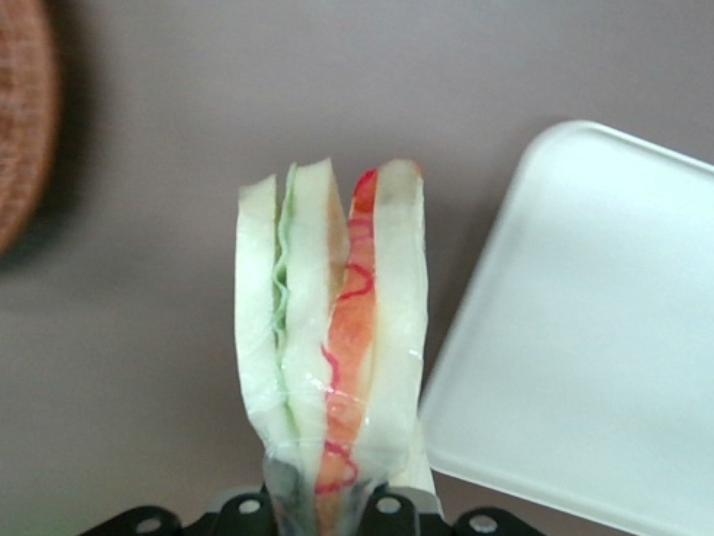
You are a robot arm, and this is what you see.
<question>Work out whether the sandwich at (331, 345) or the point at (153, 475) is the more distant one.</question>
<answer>point at (153, 475)</answer>
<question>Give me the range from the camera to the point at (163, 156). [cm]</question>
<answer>36.9</answer>
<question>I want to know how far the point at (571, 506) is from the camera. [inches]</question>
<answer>16.6</answer>
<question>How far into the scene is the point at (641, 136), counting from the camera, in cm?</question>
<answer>33.1</answer>
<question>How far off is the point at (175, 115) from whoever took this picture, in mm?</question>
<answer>359</answer>
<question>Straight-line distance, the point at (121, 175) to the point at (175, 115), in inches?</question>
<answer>2.2</answer>
